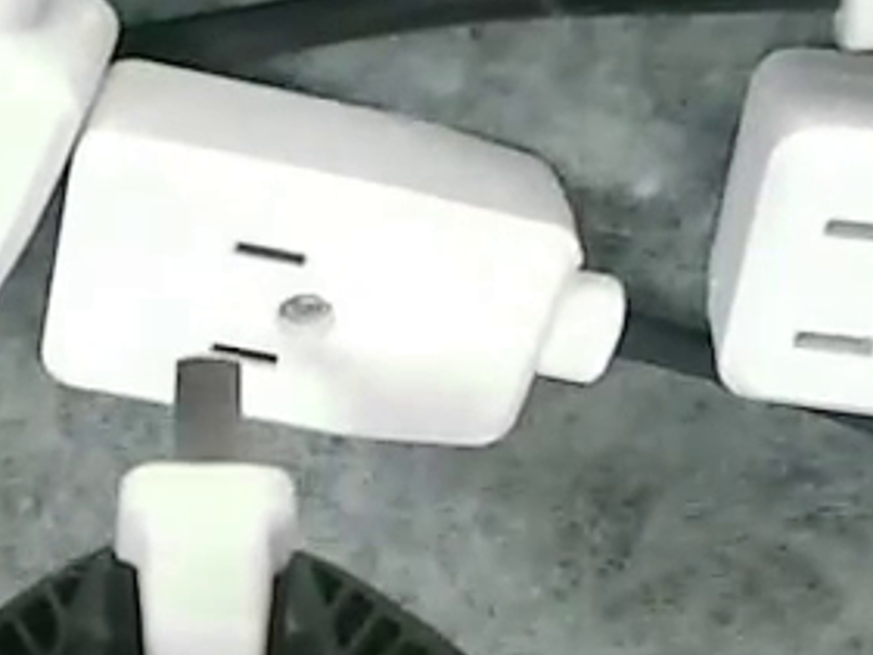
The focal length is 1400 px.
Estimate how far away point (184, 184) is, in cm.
13.8
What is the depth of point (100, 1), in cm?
13.8
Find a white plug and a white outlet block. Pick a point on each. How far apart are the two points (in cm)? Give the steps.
White plug: pixel (200, 541), depth ~ 12.2 cm
White outlet block: pixel (318, 252), depth ~ 14.0 cm
Difference across the image ~ 2.8 cm
Depth difference = 14.0 - 12.2 = 1.8 cm
Distance = sqrt(difference across the image**2 + depth difference**2) = sqrt(2.8**2 + 1.8**2) = 3.3 cm
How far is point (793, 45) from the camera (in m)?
0.136
